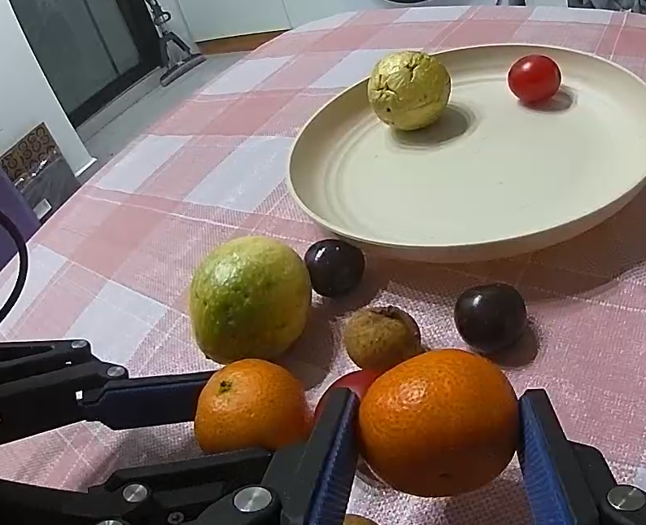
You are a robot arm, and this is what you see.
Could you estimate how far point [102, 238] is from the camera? approximately 13.5 in
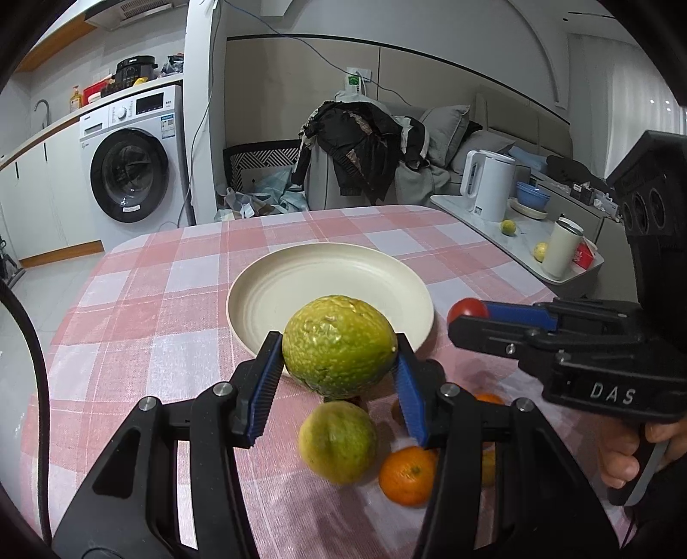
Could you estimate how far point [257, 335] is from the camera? approximately 8.9 in
